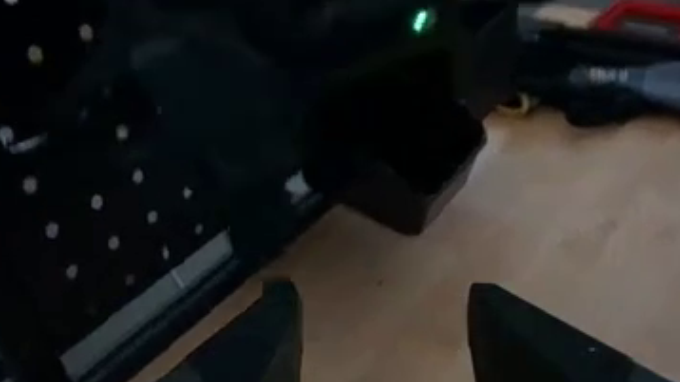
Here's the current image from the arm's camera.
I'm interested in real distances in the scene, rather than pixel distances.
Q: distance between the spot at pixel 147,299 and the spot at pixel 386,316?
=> 17.0 cm
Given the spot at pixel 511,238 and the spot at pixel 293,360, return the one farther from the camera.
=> the spot at pixel 511,238
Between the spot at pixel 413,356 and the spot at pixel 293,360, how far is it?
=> 33.3 cm
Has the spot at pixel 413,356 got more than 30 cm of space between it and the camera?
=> yes
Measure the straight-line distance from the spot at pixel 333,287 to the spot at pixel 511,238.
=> 15.0 cm
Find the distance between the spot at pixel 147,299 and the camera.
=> 42.9 cm
